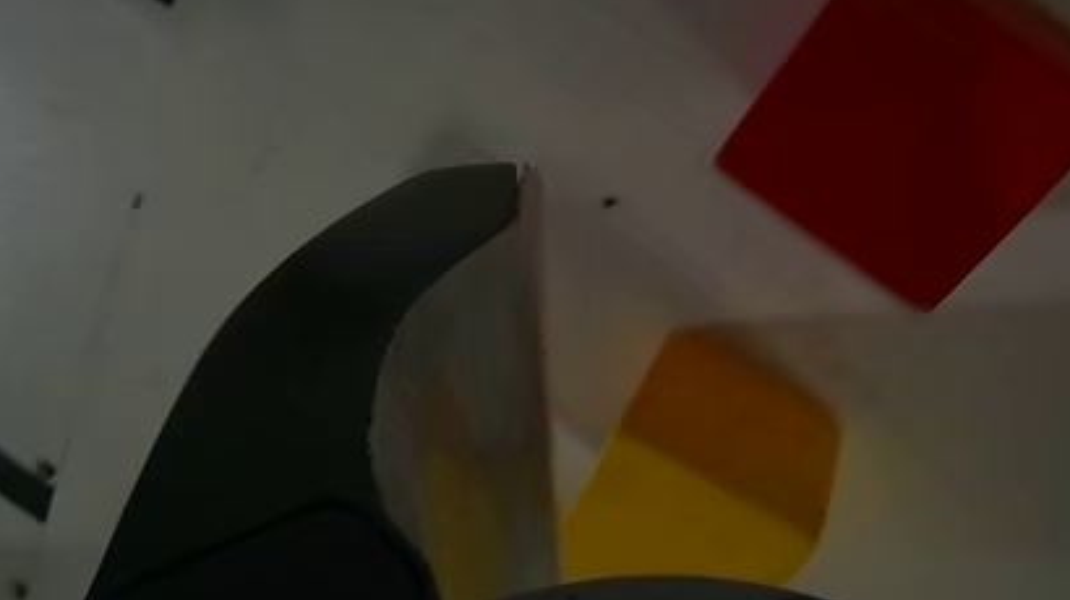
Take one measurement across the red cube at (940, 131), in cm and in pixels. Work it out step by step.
Actual span ≈ 3.9 cm
Edges: (806, 34), (1038, 203)
Apparent span = √((1038 − 806)² + (203 − 34)²) = 287 px
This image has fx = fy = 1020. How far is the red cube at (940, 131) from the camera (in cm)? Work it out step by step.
Depth = focal length × actual span ÷ apparent span = 1020 × 3.9 ÷ 287 = 13.9 cm
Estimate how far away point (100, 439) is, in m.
0.297
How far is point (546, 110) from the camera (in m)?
0.202
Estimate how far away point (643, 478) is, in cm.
19.6
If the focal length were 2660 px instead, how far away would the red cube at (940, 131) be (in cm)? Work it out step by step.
Depth = focal length × actual span ÷ apparent span = 2660 × 3.9 ÷ 287 = 36.1 cm
